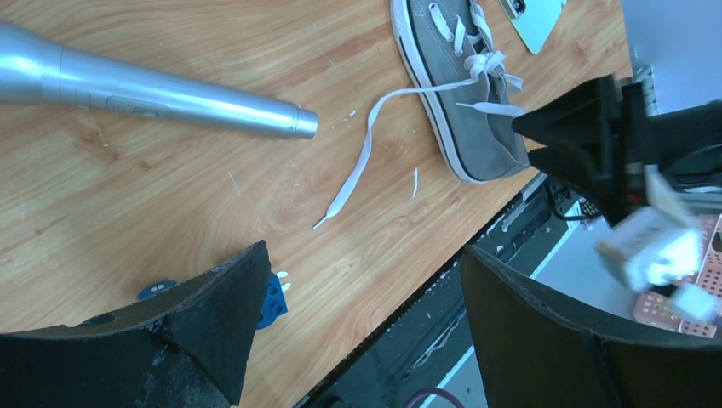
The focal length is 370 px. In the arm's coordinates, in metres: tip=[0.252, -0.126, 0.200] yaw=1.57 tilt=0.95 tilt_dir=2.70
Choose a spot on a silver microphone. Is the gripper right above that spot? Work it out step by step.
Silver microphone: pixel (51, 72)
Where the gripper would land: (245, 213)
Gap right in the picture ~ -0.119 m
Gap up in the picture ~ 0.088 m
Picture right, in the arm's axes = (cos(yaw), sin(yaw)) = (cos(1.57), sin(1.57)) = (0.001, 1.000)
Picture up, in the arm's axes = (-sin(yaw), cos(yaw)) = (-1.000, 0.001)
Move = gap right * picture right + gap up * picture up = -0.119 * (0.001, 1.000) + 0.088 * (-1.000, 0.001) = (-0.088, -0.119) m
Target = tip + move = (0.252, -0.126) + (-0.088, -0.119) = (0.164, -0.245) m
Distance to move = sqrt((-0.088)**2 + (-0.119)**2) = 0.148 m
Lined up (within 0.02 m)? 0.148 >= 0.02, so no
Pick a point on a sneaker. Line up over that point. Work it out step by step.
Sneaker: pixel (442, 31)
Where the gripper would land: (245, 213)
Gap right in the picture ~ 0.195 m
Gap up in the picture ~ 0.188 m
Picture right, in the arm's axes = (cos(yaw), sin(yaw)) = (cos(1.57), sin(1.57)) = (0.001, 1.000)
Picture up, in the arm's axes = (-sin(yaw), cos(yaw)) = (-1.000, 0.001)
Move = gap right * picture right + gap up * picture up = 0.195 * (0.001, 1.000) + 0.188 * (-1.000, 0.001) = (-0.188, 0.195) m
Target = tip + move = (0.252, -0.126) + (-0.188, 0.195) = (0.064, 0.069) m
Distance to move = sqrt((-0.188)**2 + 0.195**2) = 0.271 m
Lined up already (within 0.02 m)? 0.271 >= 0.02, so no
